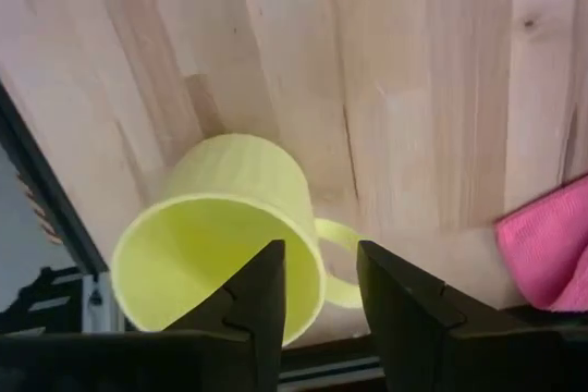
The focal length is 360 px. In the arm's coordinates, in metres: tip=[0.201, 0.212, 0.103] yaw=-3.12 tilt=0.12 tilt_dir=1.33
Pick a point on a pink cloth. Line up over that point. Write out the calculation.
Pink cloth: at (582, 245)
Going straight down, the gripper lands at: (322, 138)
Offset right in the image ~ 0.182 m
Offset up in the image ~ -0.076 m
Image right, in the arm's axes = (cos(yaw), sin(yaw)) = (cos(-3.12), sin(-3.12)) = (-1.000, -0.022)
Image up, in the arm's axes = (-sin(yaw), cos(yaw)) = (0.022, -1.000)
Move = offset right * image right + offset up * image up = 0.182 * (-1.000, -0.022) + (-0.076) * (0.022, -1.000) = (-0.184, 0.072) m
New position = tip + move = (0.201, 0.212) + (-0.184, 0.072) = (0.017, 0.284) m
Distance to move = sqrt((-0.184)**2 + 0.072**2) = 0.198 m
Already lined up (within 0.02 m)? 0.198 >= 0.02, so no
